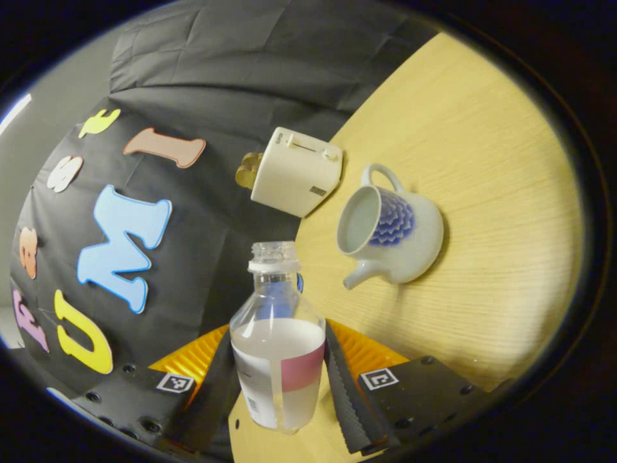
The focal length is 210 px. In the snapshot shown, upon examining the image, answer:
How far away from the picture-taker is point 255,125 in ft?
2.031

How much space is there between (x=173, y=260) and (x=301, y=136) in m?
0.466

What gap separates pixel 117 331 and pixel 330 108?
1.033 m

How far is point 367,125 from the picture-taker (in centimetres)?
32.2

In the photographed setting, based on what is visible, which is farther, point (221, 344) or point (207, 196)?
point (207, 196)

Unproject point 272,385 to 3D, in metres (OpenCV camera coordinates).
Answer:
(-0.016, 0.103, 0.087)

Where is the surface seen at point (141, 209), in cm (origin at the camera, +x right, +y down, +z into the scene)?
(-46.9, -7.4, 44.0)

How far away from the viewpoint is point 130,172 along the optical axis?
0.449 meters

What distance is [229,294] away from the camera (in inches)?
19.35

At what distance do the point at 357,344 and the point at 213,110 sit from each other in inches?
32.87

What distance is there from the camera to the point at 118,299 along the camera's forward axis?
0.364 meters

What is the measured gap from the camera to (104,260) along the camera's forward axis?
1.204ft

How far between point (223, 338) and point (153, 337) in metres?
0.541

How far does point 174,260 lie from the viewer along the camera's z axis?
45.4 cm

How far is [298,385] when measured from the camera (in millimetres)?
92

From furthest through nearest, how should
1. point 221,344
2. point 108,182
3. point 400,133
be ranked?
point 108,182 > point 400,133 > point 221,344

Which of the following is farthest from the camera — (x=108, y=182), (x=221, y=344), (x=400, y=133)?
(x=108, y=182)

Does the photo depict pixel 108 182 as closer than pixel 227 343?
No

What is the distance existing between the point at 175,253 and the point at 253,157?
348mm

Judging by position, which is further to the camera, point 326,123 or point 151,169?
point 326,123

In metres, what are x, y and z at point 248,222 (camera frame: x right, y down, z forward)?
(-0.166, -0.028, 0.550)

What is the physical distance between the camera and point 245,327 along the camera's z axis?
0.318ft

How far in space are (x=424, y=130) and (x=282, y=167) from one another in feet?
0.836
